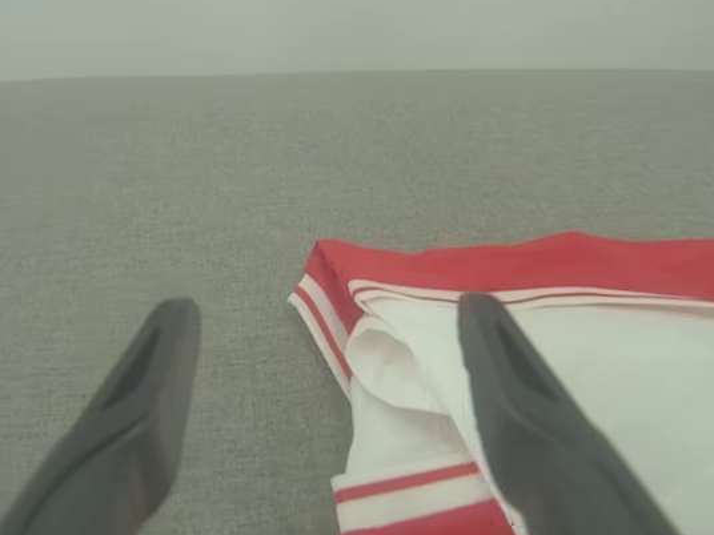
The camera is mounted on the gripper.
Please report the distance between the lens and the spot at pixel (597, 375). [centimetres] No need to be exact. About 21 cm from the camera.
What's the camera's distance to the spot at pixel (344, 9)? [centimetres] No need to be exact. Around 62 cm.
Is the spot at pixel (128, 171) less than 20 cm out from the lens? no
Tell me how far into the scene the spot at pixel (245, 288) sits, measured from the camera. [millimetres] About 284 mm from the camera.
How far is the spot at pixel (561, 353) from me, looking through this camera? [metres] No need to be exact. It's 0.21 m away.
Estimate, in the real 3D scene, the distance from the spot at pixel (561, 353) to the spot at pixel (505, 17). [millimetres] Looks like 515 mm.
